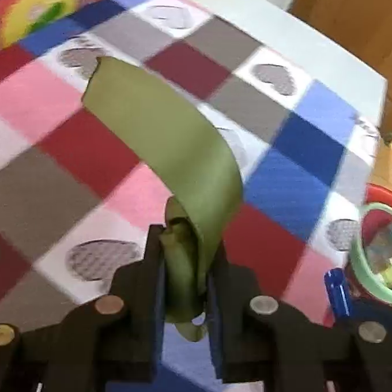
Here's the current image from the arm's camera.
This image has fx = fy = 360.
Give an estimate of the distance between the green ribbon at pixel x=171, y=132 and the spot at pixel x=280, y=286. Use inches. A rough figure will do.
8
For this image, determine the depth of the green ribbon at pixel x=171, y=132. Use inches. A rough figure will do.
4
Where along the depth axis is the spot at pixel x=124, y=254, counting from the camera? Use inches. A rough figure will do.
10
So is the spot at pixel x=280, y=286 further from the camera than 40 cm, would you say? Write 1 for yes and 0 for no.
0
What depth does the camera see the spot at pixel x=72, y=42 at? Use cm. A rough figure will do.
33
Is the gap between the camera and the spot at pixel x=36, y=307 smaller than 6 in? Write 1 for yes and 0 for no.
0
